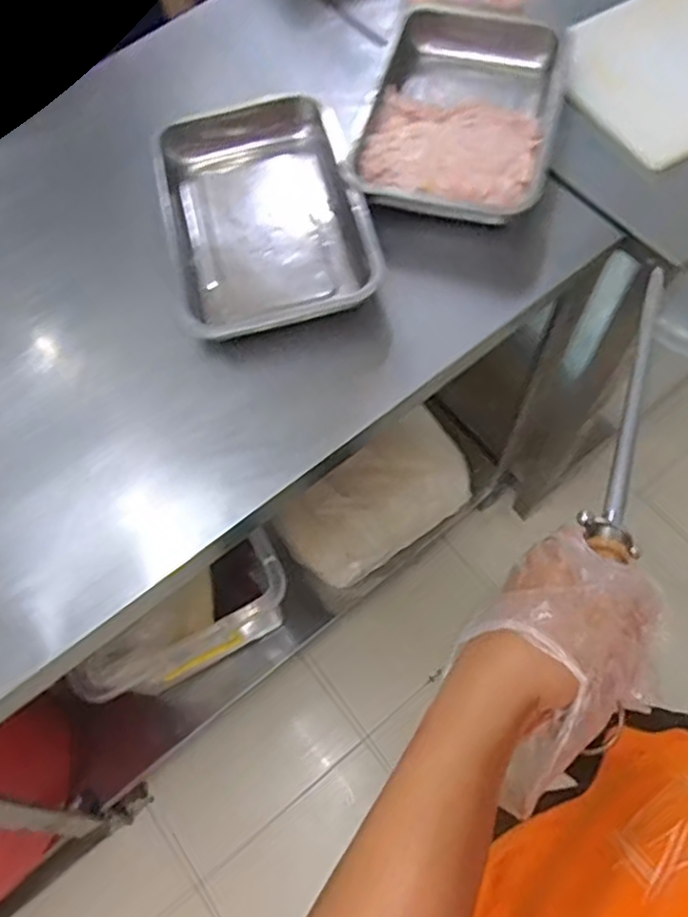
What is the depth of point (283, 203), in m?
0.709
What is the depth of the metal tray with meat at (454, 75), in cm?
77.3
